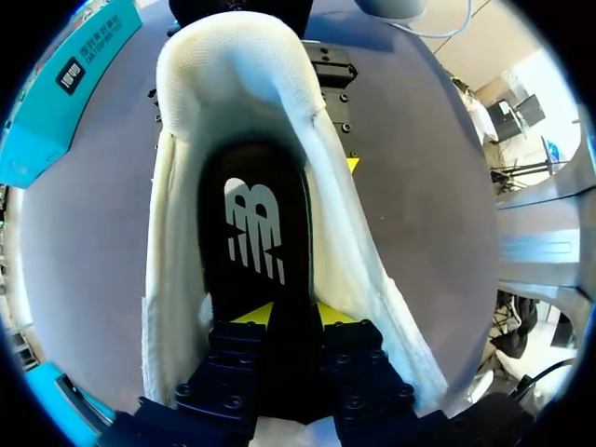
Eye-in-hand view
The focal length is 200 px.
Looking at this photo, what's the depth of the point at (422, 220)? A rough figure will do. 16 centimeters
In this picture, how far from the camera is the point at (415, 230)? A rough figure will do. 16 centimeters
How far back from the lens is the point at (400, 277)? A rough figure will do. 15 centimeters
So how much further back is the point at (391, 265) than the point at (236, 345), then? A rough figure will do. 8 centimeters
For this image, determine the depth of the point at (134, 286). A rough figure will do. 12 centimeters
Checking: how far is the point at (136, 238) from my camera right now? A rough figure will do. 13 centimeters
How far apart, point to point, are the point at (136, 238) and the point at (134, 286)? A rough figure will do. 4 centimeters
